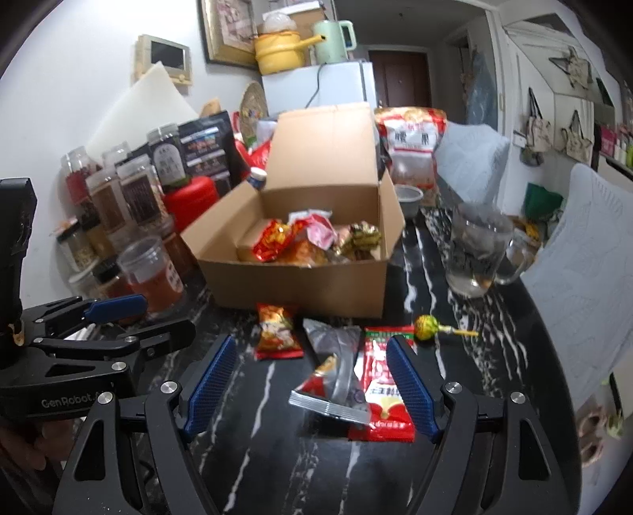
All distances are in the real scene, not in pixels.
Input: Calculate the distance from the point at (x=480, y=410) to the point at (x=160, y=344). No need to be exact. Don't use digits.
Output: fifteen centimetres
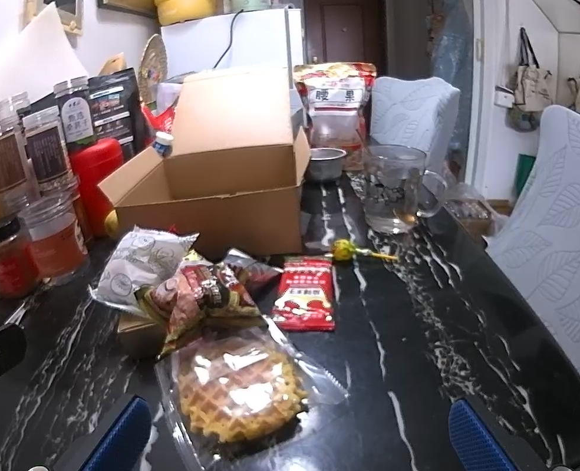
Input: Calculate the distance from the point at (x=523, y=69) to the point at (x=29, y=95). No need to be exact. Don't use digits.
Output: two hundred twenty-nine centimetres
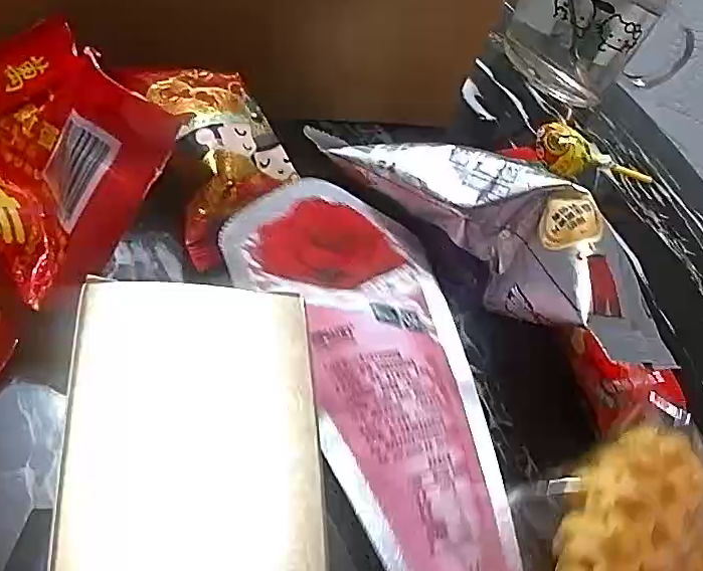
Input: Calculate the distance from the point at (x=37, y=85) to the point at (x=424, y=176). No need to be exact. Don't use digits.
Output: eleven centimetres
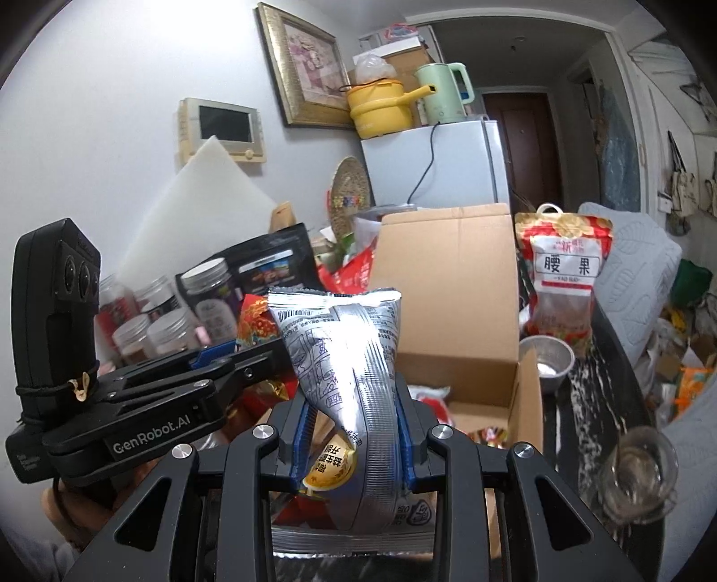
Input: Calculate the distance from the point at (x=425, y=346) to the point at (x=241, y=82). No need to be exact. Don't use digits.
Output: seventy-five centimetres
